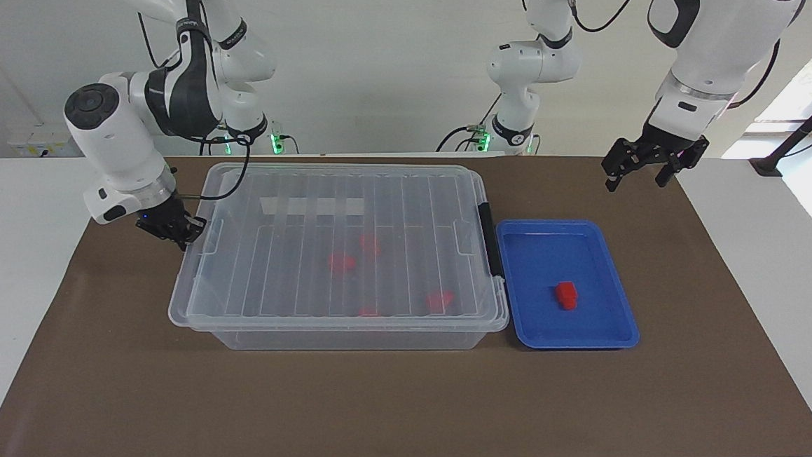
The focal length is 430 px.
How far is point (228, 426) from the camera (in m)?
0.818
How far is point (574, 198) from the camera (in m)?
1.167
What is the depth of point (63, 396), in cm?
84.4
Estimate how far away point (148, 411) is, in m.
0.830
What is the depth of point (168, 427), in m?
0.813
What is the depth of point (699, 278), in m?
1.033
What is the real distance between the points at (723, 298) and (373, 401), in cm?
84.4
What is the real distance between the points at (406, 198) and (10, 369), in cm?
87.9
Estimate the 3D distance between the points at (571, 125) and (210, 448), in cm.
191.5
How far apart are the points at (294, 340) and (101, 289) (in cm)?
46.6
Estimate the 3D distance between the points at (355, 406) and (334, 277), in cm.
26.1
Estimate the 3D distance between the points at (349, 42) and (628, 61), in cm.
111.5
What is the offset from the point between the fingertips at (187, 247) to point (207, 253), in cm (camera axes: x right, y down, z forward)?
4.4, 1.1, -1.2
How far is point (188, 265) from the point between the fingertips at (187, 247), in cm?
5.4
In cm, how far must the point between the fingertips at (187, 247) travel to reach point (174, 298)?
12.0
